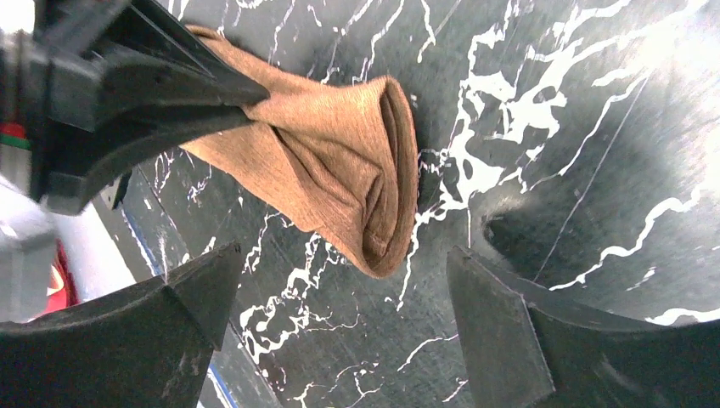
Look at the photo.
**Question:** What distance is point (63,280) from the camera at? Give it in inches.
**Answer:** 21.4

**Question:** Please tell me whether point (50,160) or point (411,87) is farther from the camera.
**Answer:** point (411,87)

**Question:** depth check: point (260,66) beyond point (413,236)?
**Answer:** yes

